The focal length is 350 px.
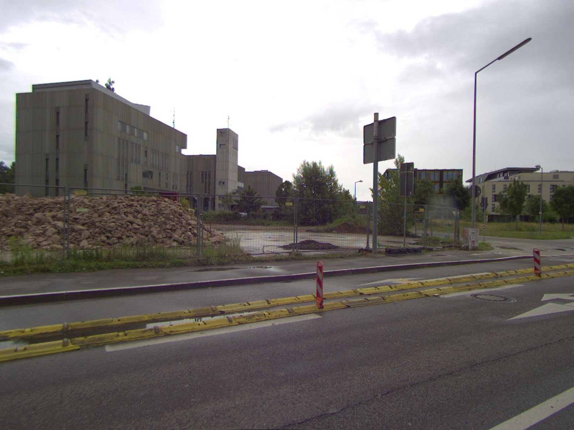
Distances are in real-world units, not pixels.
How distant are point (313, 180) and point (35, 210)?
35252 millimetres

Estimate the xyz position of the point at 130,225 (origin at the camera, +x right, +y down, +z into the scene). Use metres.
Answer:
(-6.65, 0.41, 14.67)

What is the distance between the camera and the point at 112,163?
70.0 meters

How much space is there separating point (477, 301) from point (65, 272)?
8614mm

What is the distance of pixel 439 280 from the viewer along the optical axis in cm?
857

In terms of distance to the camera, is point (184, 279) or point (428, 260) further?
point (428, 260)

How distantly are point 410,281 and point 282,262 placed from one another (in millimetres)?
3884

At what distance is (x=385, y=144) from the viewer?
1324cm

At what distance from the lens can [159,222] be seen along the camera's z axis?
16.1 m

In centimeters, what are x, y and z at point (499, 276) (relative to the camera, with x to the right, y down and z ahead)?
(507, 141, 870)

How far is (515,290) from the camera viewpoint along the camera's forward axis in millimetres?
7641

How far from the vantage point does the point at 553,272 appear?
10015 mm

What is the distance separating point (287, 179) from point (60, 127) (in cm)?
4531

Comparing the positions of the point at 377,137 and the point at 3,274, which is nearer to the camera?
the point at 3,274

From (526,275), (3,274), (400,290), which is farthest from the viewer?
(526,275)

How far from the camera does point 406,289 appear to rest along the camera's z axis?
760 centimetres

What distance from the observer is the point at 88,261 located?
8.51m

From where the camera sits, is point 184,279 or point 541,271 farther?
point 541,271

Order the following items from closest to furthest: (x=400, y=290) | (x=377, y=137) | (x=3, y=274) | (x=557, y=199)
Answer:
(x=400, y=290) < (x=3, y=274) < (x=377, y=137) < (x=557, y=199)

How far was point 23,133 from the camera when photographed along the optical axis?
66.8 m

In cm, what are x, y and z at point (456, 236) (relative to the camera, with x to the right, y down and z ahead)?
(974, 119, 2078)

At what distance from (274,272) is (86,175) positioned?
6710 centimetres

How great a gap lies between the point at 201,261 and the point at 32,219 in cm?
939
